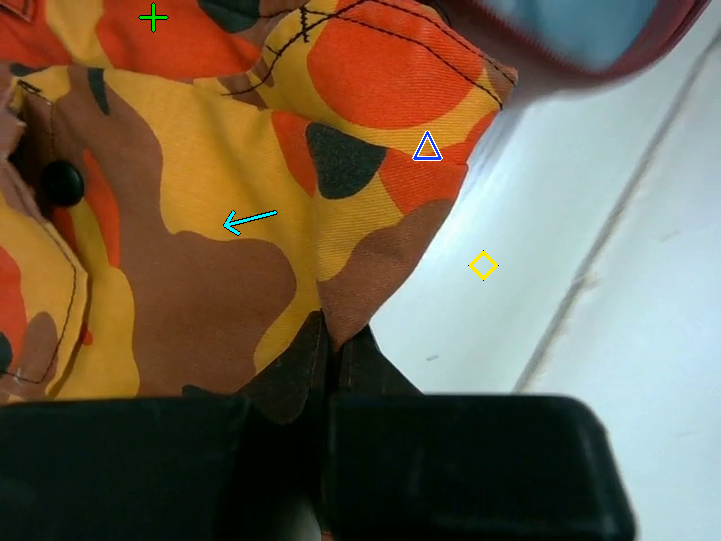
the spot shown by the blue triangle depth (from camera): 14.8 cm
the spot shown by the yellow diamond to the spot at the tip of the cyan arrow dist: 16.7 cm
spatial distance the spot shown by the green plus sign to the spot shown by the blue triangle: 14.4 cm
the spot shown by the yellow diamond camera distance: 28.1 cm
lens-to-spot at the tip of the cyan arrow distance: 18.2 cm
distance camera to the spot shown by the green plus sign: 19.5 cm
